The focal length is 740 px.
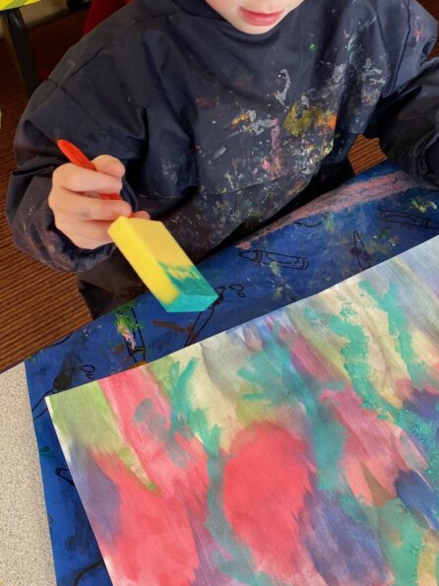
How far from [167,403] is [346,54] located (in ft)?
1.40

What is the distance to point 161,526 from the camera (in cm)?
53

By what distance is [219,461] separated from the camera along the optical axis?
552 millimetres

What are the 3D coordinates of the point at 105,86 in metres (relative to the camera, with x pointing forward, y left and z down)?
(0.71, 0.11, -0.20)

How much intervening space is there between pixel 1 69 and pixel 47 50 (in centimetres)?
14

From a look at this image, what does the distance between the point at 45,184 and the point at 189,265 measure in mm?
205

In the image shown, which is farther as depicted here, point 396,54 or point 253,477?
point 396,54

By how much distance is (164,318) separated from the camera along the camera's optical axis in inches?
25.7

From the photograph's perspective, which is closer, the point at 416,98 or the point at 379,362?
the point at 379,362

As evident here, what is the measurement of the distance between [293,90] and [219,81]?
9 cm

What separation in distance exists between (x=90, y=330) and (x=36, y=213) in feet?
0.37

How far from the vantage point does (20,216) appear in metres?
0.67

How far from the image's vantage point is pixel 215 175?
2.56 feet

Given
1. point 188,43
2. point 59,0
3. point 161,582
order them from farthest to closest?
point 59,0 → point 188,43 → point 161,582

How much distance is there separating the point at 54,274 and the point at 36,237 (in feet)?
3.21

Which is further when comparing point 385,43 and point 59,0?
point 59,0

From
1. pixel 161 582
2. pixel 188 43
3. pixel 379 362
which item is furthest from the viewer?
pixel 188 43

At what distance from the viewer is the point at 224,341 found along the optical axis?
62 cm

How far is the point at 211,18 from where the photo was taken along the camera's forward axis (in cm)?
70

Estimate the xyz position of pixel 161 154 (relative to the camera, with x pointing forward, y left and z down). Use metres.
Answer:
(0.76, 0.06, -0.14)

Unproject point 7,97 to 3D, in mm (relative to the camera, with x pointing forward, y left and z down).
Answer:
(1972, 578, -533)

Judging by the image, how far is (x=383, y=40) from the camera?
2.56 feet

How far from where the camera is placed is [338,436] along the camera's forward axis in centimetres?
56
